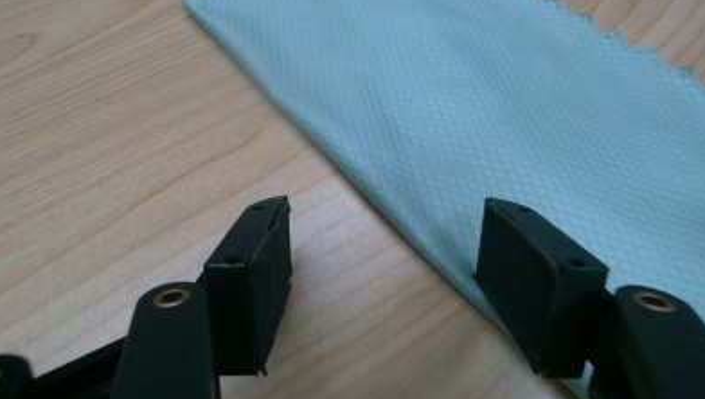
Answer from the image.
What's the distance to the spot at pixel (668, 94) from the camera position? 0.146 m
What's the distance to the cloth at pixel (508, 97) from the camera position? 0.142 m
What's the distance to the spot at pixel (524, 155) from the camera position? 0.129 m
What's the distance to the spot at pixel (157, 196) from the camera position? 0.119 m
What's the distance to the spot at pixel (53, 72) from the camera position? 0.144 m
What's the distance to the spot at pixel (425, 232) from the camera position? 0.115 m
